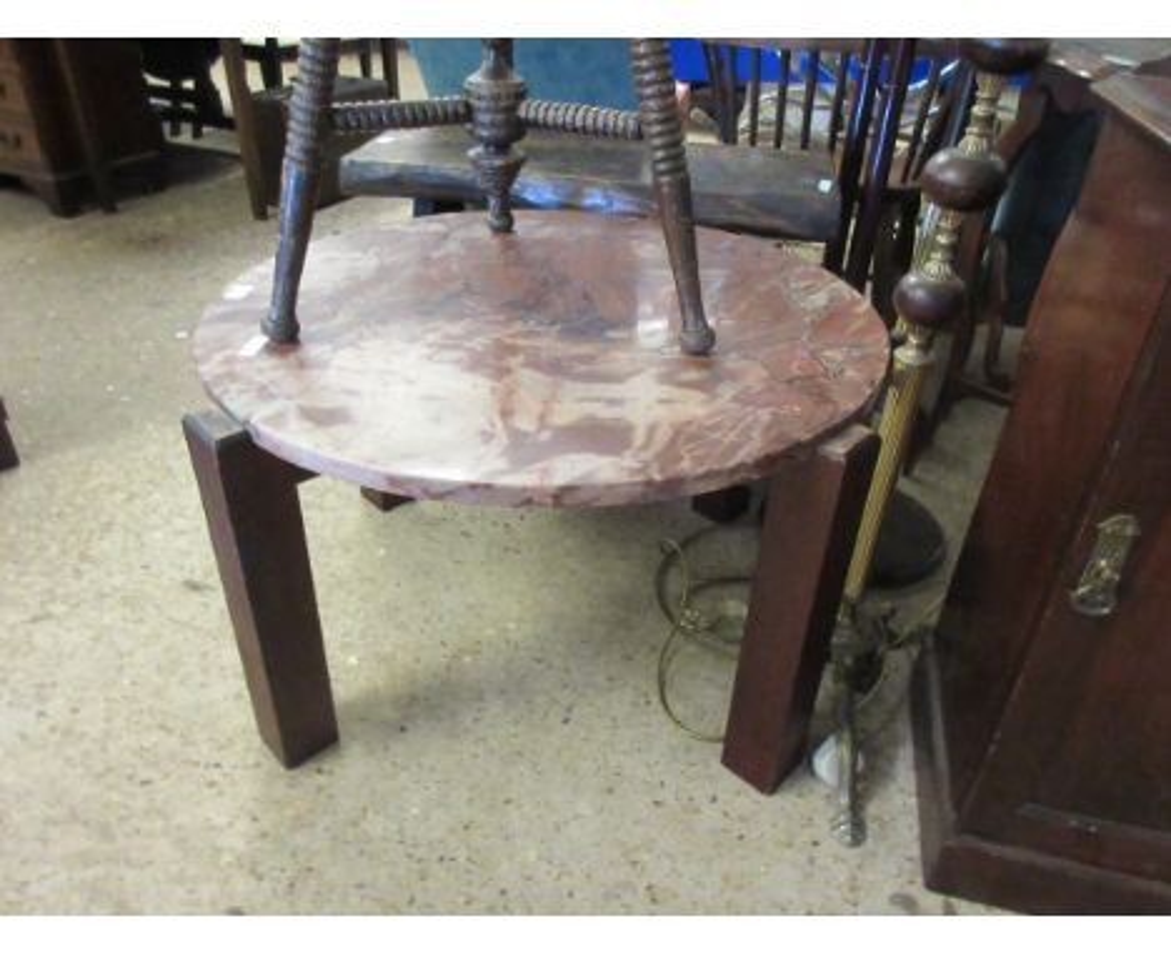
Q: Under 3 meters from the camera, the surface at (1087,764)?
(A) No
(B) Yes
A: B
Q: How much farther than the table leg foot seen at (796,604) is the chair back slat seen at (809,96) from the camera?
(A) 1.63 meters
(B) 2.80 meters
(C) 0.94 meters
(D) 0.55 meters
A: C
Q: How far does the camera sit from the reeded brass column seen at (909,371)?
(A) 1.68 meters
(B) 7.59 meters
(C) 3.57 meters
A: A
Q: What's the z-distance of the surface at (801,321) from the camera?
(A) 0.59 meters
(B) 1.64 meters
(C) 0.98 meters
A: B
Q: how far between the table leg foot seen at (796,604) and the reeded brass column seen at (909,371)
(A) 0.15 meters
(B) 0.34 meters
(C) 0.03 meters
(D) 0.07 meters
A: B
